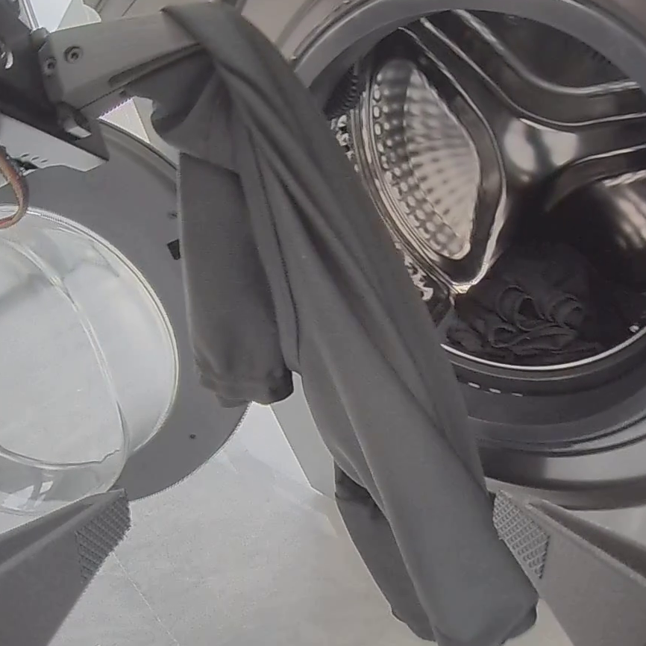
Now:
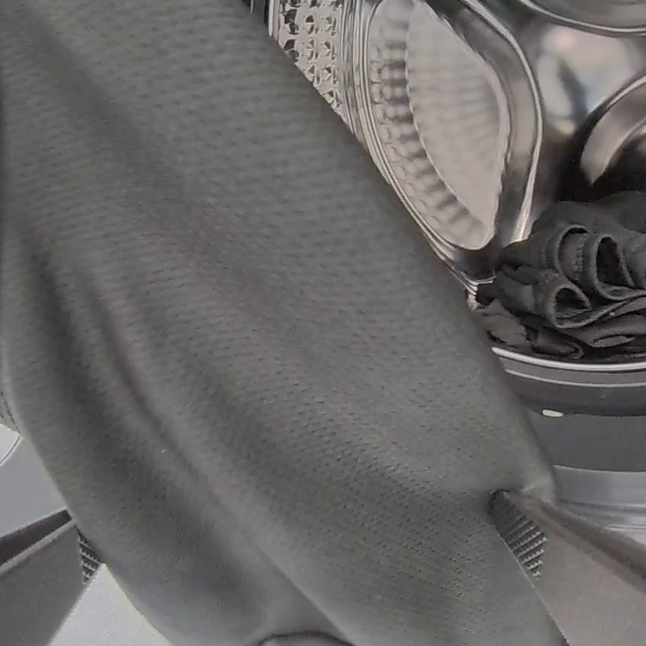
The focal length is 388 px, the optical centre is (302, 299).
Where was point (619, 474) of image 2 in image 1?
[517, 424]
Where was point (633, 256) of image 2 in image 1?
[544, 305]
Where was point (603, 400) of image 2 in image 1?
[518, 386]
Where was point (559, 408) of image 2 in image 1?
[499, 389]
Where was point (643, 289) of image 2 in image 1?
[549, 322]
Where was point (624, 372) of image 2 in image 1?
[536, 371]
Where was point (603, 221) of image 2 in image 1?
[532, 274]
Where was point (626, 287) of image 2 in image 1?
[539, 321]
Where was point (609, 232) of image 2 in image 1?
[530, 289]
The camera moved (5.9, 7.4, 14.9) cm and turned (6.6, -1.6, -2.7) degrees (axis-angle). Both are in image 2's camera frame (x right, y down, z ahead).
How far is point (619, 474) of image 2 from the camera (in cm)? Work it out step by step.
Match in image 1: (517, 424)
Lens distortion: too large to triangulate
Estimated depth ≈ 10.5 cm
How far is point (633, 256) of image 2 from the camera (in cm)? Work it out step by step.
Match in image 1: (544, 305)
Lens distortion: too large to triangulate
Estimated depth ≈ 16.5 cm
